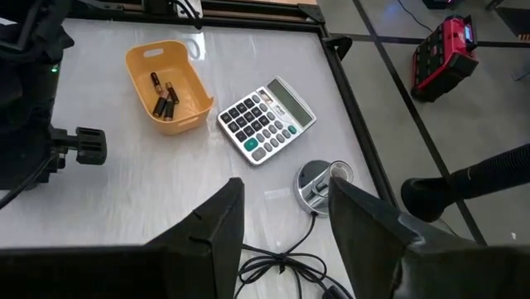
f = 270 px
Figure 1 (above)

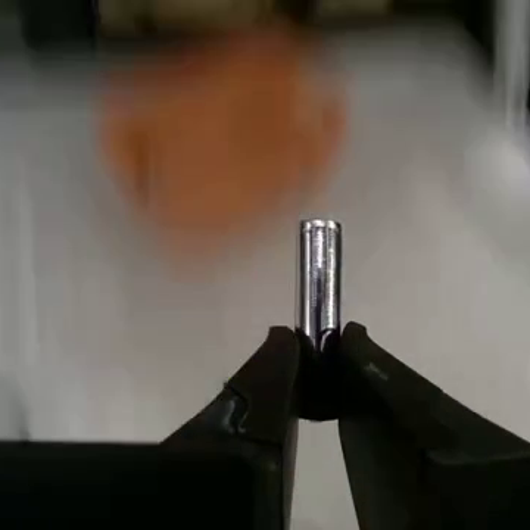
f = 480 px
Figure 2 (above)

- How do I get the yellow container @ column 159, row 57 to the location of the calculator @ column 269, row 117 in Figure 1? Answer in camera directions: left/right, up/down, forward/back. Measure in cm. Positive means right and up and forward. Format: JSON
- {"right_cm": 19.5, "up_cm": -10.4, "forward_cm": 1.3}
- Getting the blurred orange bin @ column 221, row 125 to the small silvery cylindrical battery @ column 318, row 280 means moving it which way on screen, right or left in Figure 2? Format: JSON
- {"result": "right"}
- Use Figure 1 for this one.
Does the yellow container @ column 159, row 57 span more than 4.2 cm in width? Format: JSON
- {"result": true}
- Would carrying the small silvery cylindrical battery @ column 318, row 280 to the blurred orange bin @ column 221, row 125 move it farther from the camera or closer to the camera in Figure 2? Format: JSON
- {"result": "farther"}
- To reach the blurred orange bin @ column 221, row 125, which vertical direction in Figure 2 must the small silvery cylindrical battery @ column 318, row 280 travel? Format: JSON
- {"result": "up"}
